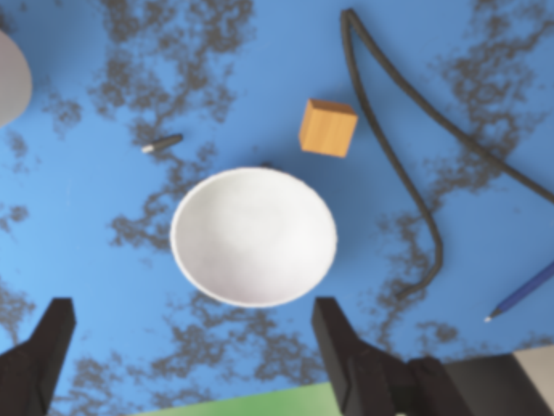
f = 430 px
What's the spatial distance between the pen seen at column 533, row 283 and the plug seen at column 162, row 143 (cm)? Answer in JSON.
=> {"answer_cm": 35.1}
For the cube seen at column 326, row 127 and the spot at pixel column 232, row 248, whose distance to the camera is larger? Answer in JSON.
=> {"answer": "spot at pixel column 232, row 248"}
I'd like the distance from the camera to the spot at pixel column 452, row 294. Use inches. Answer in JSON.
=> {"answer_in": 17.7}
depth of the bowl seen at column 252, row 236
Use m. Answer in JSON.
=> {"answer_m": 0.405}
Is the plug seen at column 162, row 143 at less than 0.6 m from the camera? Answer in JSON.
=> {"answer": true}
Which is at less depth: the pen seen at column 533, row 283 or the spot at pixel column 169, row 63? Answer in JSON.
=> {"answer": "spot at pixel column 169, row 63"}
